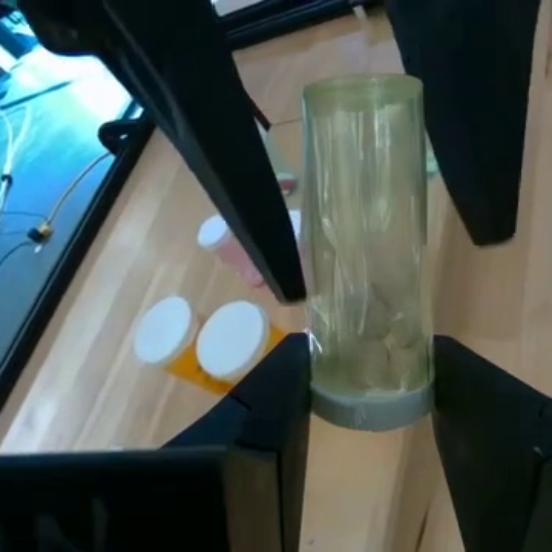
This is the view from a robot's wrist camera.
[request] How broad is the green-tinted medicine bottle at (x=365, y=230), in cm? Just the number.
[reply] 2.5
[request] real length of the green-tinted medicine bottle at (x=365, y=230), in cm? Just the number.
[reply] 6.7
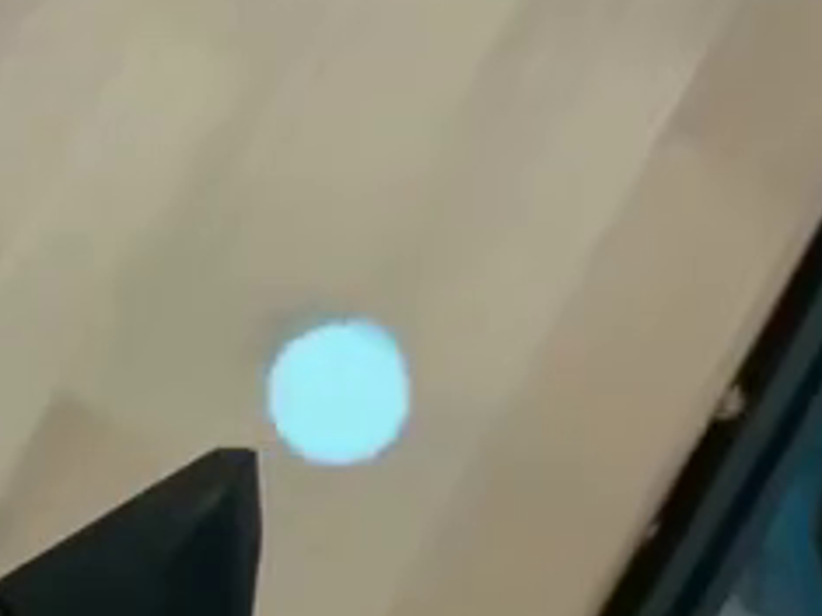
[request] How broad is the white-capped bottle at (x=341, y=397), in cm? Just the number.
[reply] 2.6
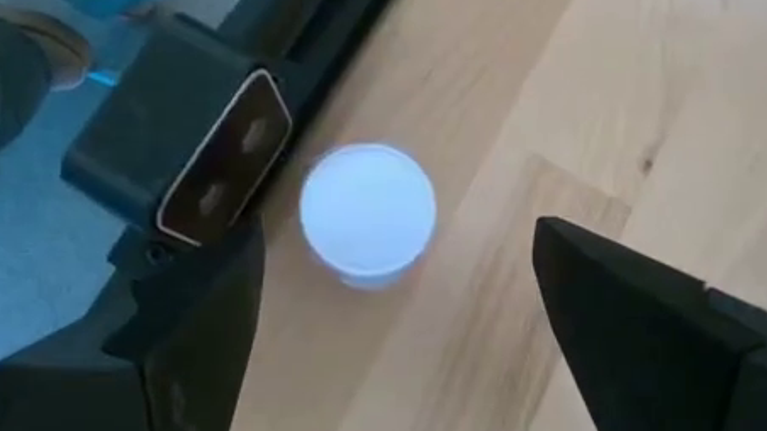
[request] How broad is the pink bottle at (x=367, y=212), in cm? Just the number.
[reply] 2.7
